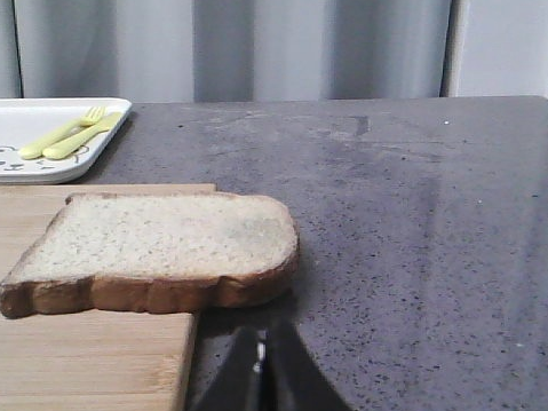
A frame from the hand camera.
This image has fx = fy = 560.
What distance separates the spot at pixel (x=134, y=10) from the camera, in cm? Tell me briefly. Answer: Looking through the camera, the spot at pixel (x=134, y=10) is about 72.5 centimeters away.
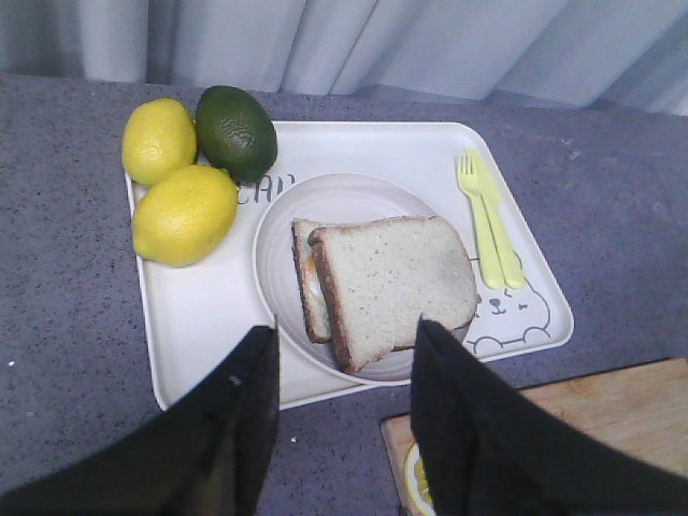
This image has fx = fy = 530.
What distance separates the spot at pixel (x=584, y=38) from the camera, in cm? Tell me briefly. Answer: Looking through the camera, the spot at pixel (x=584, y=38) is about 61.4 centimeters away.
